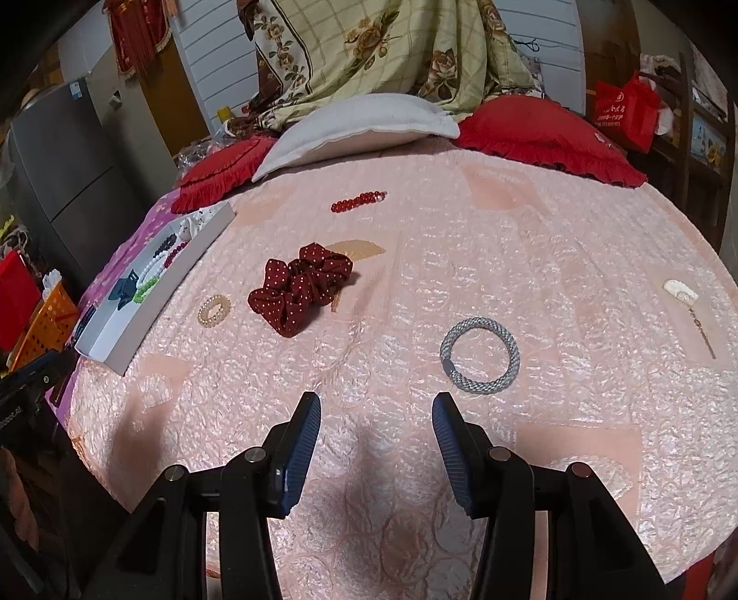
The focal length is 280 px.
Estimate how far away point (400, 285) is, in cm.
24.3
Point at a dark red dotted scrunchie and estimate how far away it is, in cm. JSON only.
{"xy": [299, 286], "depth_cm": 22.5}
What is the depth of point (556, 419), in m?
0.144
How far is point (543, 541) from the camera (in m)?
0.101
